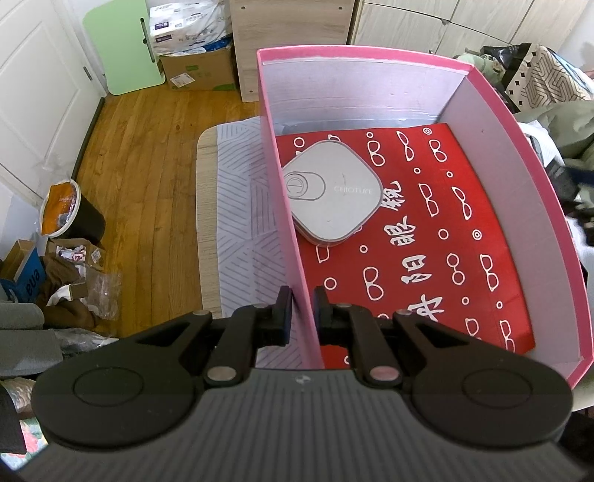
Prompt: So how much further back is pixel [87, 147] than pixel [382, 299], then?
A: 35.1 centimeters
B: 54.6 centimeters
C: 85.1 centimeters
Response: C

Prompt: How far into the scene is the pink box at [534, 207], counting from the camera?
A: 29.1 centimeters
B: 16.6 centimeters
C: 5.4 centimeters
D: 9.5 centimeters
Response: B

Prompt: Depth comparison between pixel [215, 132] and the red patterned liner at [427, 237]: which is farther?
A: the red patterned liner at [427, 237]
B: pixel [215, 132]
Response: B

